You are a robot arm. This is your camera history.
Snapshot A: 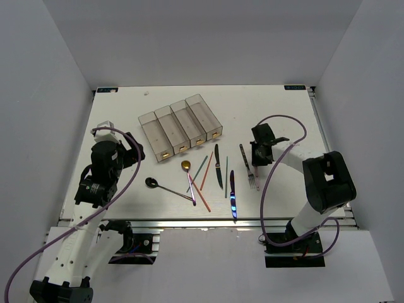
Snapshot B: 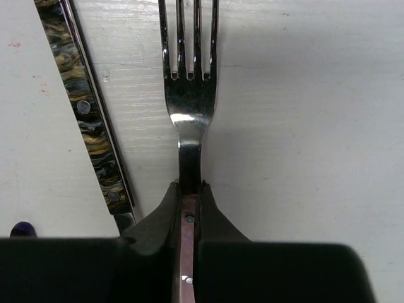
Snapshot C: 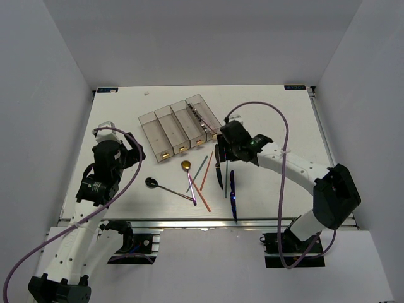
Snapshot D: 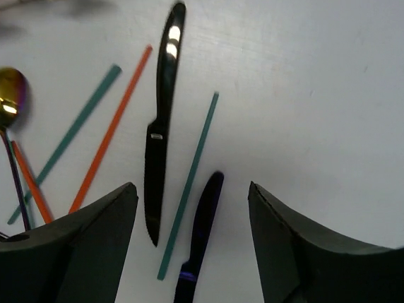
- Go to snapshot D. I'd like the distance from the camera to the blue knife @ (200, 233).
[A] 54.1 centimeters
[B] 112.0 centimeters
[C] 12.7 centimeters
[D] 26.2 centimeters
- D
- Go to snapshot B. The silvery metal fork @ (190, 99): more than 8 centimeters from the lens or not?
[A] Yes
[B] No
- A
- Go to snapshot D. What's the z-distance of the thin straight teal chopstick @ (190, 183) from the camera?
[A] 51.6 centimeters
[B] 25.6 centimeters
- B
